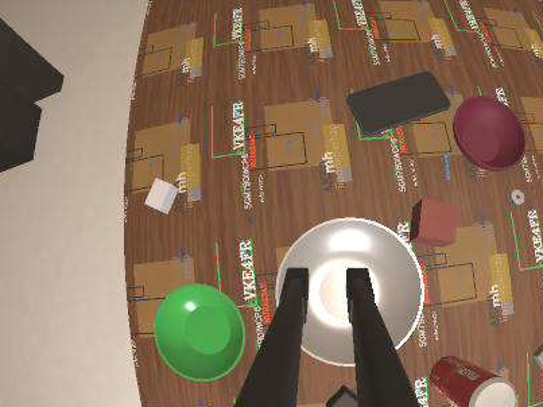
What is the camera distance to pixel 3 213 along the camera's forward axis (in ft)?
4.614

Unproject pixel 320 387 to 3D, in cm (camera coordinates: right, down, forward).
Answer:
(5.5, 22.2, 37.7)

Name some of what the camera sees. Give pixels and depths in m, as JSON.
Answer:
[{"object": "block", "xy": [162, 196], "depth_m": 0.440}, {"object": "cube", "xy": [434, 223], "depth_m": 0.363}, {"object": "can", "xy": [473, 391], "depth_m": 0.239}, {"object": "bowl", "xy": [329, 283], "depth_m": 0.403}]

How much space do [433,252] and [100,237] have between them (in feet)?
4.099

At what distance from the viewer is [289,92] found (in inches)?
18.90

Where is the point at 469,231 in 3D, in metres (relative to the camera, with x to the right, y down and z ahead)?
(0.254, 0.031, 0.397)

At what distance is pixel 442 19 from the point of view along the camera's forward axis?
48.5cm

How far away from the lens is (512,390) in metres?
0.227

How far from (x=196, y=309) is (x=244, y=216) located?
0.133 metres

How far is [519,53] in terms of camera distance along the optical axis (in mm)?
453

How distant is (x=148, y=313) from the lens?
0.431m

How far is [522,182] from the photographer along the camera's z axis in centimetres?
40.1

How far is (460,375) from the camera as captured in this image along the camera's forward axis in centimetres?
28.4

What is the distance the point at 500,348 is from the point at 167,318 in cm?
43.2

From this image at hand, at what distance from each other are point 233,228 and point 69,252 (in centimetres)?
117.4
